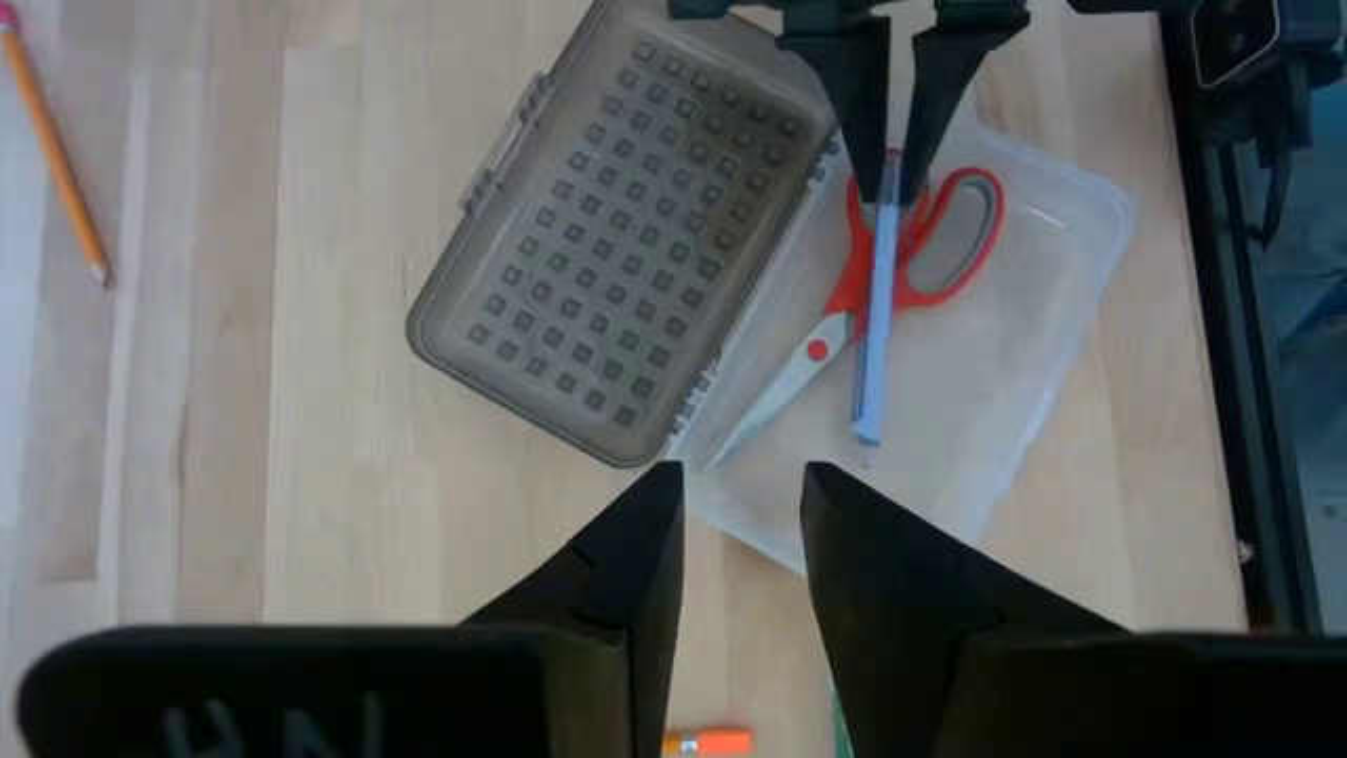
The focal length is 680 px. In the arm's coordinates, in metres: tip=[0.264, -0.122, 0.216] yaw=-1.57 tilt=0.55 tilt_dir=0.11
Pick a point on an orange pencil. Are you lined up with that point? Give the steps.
Orange pencil: pixel (87, 245)
Where the gripper would land: (733, 517)
Gap right in the picture ≈ -0.359 m
Gap up in the picture ≈ 0.149 m
Picture right, in the arm's axes = (cos(yaw), sin(yaw)) = (cos(-1.57), sin(-1.57)) = (0.001, -1.000)
Picture up, in the arm's axes = (-sin(yaw), cos(yaw)) = (1.000, 0.001)
Move = gap right × picture right + gap up × picture up = -0.359 × (0.001, -1.000) + 0.149 × (1.000, 0.001) = (0.149, 0.359) m
New position = tip + move = (0.264, -0.122) + (0.149, 0.359) = (0.413, 0.237) m
Distance to move = √(0.149² + 0.359²) = 0.389 m
Lined up (within 0.02 m)? 0.389 ≥ 0.02, so no
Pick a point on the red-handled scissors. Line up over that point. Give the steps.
Red-handled scissors: pixel (941, 264)
Where the gripper would land: (733, 517)
Gap right in the picture ≈ 0.105 m
Gap up in the picture ≈ 0.123 m
Picture right, in the arm's axes = (cos(yaw), sin(yaw)) = (cos(-1.57), sin(-1.57)) = (0.001, -1.000)
Picture up, in the arm's axes = (-sin(yaw), cos(yaw)) = (1.000, 0.001)
Move = gap right × picture right + gap up × picture up = 0.105 × (0.001, -1.000) + 0.123 × (1.000, 0.001) = (0.123, -0.105) m
New position = tip + move = (0.264, -0.122) + (0.123, -0.105) = (0.387, -0.227) m
Distance to move = √(0.123² + (-0.105)²) = 0.162 m
Lined up before the move (within 0.02 m)? 0.162 ≥ 0.02, so no
